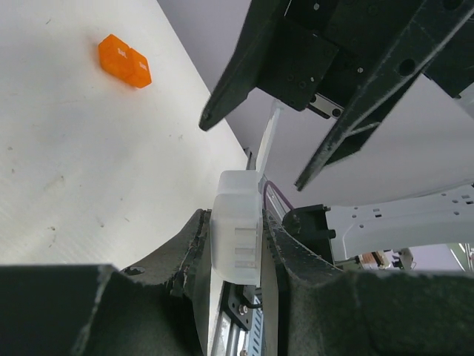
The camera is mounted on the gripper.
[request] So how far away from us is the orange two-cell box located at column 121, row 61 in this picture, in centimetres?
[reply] 31.4
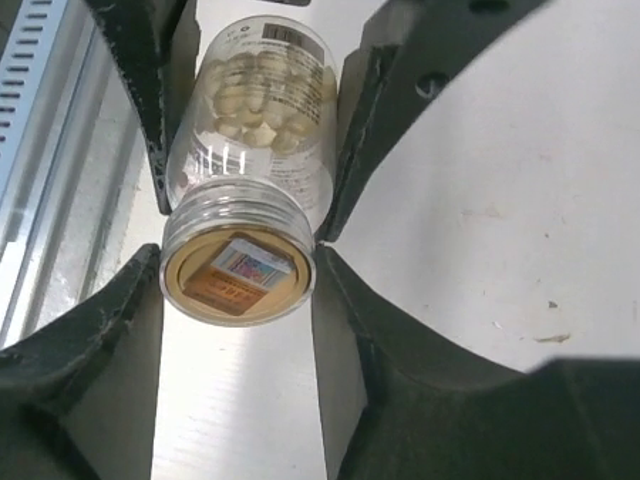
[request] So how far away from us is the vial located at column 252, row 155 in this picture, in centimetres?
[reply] 15.0
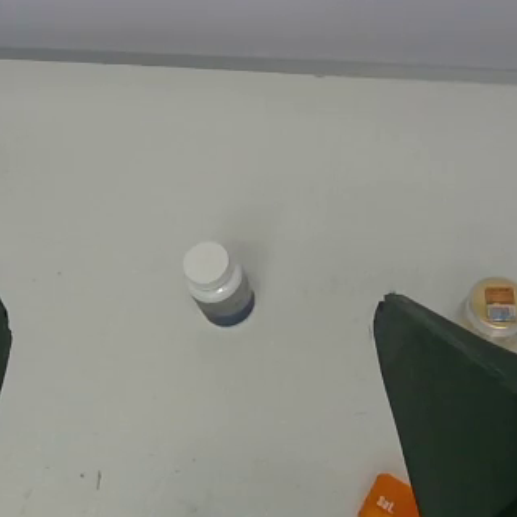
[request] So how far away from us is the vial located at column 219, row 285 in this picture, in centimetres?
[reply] 51.6
